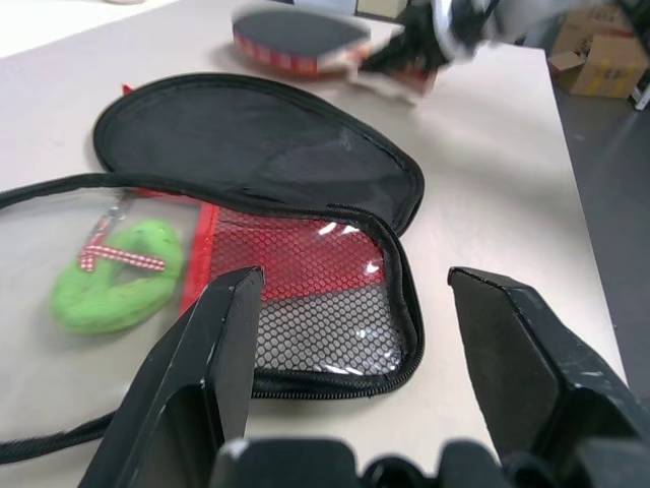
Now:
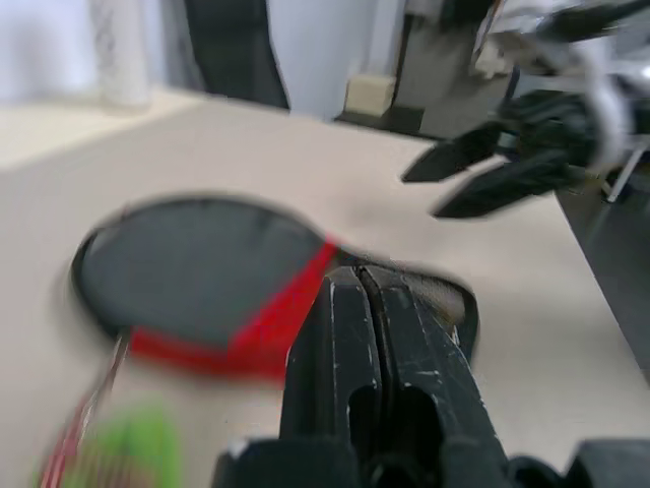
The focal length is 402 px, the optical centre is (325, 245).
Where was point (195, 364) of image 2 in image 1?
[192, 198]
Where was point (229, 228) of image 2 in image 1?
[223, 101]
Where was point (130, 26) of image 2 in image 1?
out of view
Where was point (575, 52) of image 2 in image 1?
out of view
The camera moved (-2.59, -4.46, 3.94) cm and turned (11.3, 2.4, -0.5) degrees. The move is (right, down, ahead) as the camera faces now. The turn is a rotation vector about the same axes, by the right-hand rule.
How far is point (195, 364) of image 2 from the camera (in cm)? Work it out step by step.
In image 1: (192, 198)
Lens distortion: small
With the camera's turn undone = (192, 198) rotated by (-11.3, -2.4, 0.5) degrees = (174, 276)
Shift in y = 276 − 364 = -88 px
Pixels from centre = 276 − 245 = 31 px
Depth = (focal length × move down − pixels from centre × move ahead) ÷ shift = (402 × (-4.46) − 31 × 3.94) ÷ (-88) = (-1792.92 − 122.14) ÷ (-88) = -1915.06 ÷ (-88) = 21.8 cm
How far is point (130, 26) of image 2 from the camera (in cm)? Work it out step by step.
In image 1: out of view, so can't triangulate
Depth ≈ 58.0 cm
